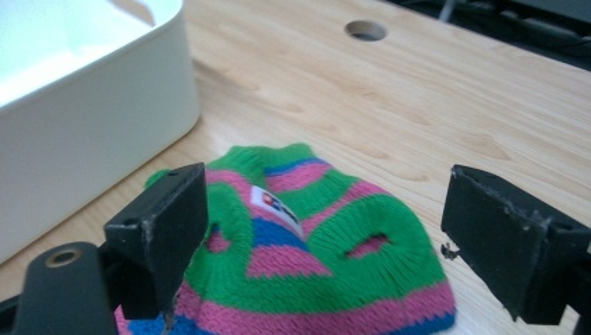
Q: Now determine: the small white tag located at [275, 208] or the spot at [123, 261], which is farther from the camera? Reply in plain English.
A: Depth comparison of the small white tag located at [275, 208] and the spot at [123, 261]: the farther is the small white tag located at [275, 208].
